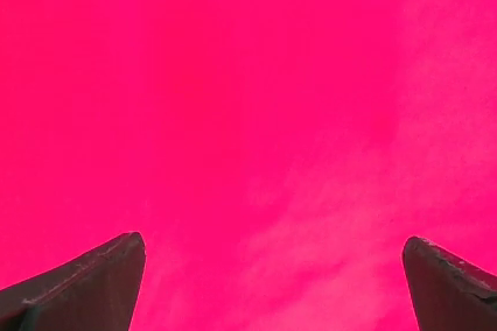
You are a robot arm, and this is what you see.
- the red cloth seen at (281, 92) distance from lens (inches): 10.9
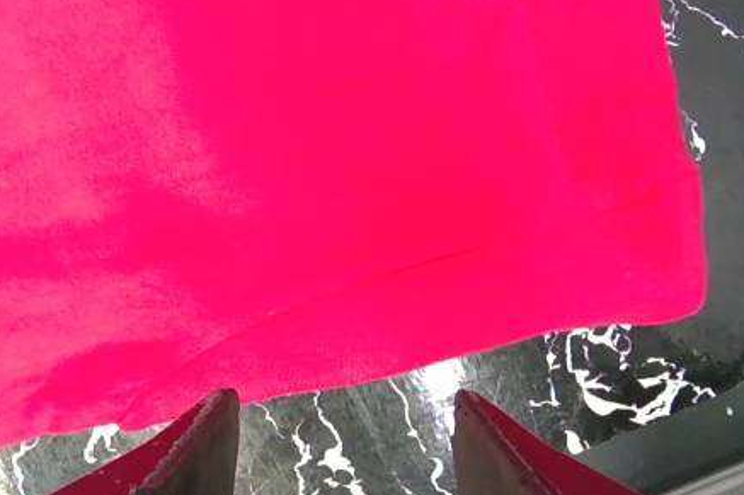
- the red cloth seen at (137, 160) distance from lens (inches): 8.0
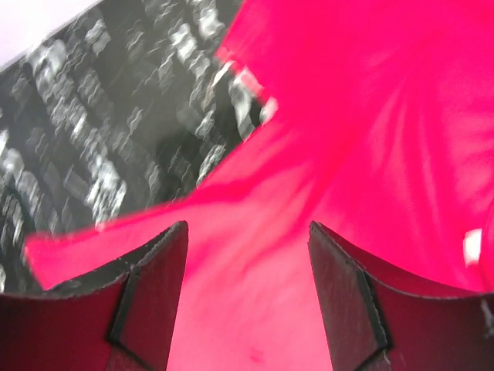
- the red cloth seen at (374, 150) distance from lens (inches): 11.1
